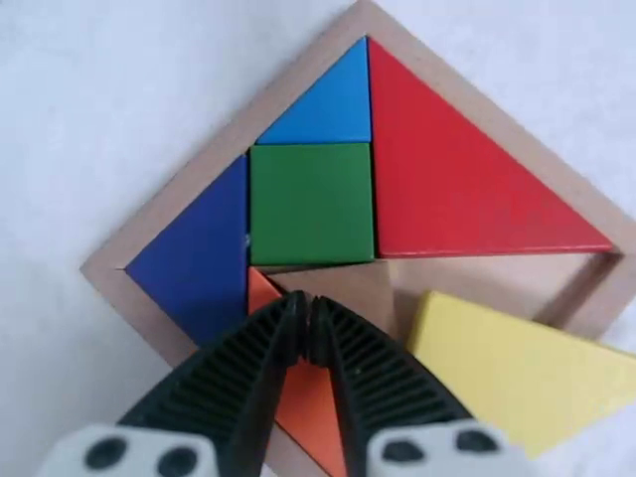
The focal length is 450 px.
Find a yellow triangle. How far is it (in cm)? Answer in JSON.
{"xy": [531, 380], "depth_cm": 11.9}
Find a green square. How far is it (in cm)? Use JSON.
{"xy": [310, 191], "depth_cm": 13.1}
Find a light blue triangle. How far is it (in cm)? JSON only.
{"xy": [332, 111], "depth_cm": 13.4}
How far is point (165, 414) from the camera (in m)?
0.08
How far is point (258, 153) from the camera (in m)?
0.13
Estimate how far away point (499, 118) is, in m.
0.14
